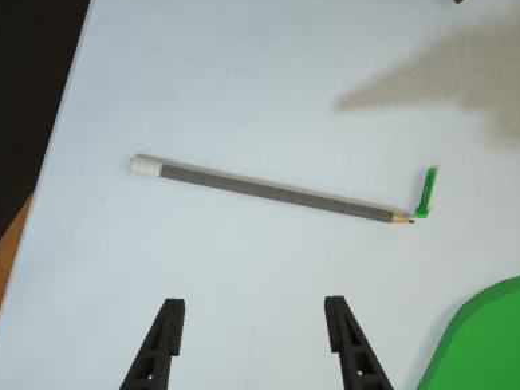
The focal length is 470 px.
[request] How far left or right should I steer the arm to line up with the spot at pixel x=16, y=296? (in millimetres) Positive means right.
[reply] -140
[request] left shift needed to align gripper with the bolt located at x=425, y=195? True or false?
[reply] False.
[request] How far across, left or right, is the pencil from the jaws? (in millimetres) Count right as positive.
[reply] 4
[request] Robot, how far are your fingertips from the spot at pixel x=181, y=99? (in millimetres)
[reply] 107
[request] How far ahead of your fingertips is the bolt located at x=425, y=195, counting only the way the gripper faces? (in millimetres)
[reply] 95
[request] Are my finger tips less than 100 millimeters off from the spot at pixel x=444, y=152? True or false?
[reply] False.
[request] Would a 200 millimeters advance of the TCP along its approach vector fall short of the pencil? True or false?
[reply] False.
